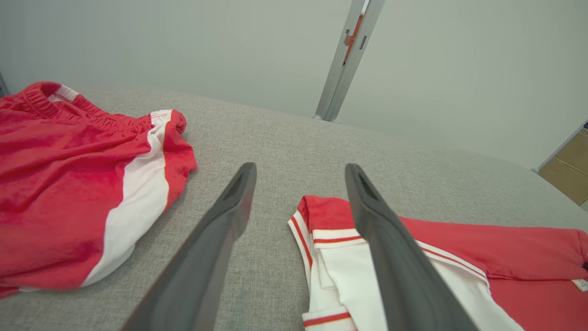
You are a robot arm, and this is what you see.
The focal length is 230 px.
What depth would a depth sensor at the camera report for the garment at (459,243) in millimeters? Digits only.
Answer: 224
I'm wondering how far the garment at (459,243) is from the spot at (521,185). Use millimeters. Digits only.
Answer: 349
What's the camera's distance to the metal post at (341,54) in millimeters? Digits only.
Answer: 628
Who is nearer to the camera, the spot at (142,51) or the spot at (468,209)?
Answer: spot at (468,209)
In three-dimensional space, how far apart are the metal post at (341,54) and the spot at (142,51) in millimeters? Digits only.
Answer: 548
